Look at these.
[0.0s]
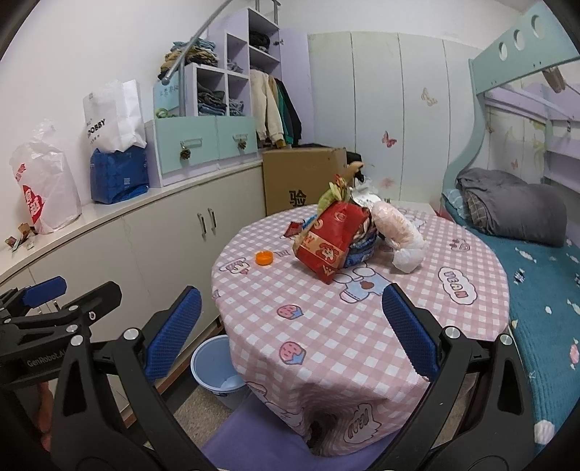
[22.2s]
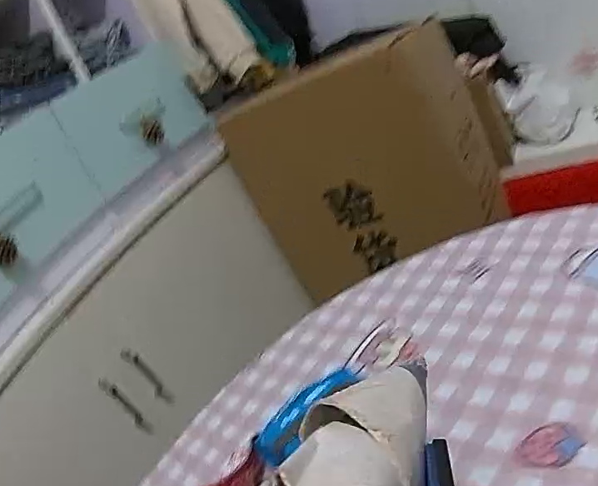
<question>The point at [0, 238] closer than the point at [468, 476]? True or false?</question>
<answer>False.</answer>
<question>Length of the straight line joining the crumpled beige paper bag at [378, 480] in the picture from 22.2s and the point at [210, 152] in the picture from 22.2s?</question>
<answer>108 cm.</answer>
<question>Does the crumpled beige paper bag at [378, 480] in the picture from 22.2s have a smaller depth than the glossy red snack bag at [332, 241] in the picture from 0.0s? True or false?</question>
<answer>True.</answer>
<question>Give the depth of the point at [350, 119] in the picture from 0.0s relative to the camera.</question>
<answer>163 cm.</answer>
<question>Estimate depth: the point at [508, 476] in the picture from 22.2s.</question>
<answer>21 cm.</answer>
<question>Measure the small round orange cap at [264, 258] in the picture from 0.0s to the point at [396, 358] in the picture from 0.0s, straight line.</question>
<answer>26 cm.</answer>
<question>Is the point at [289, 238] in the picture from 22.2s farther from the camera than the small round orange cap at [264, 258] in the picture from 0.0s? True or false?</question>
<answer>True.</answer>
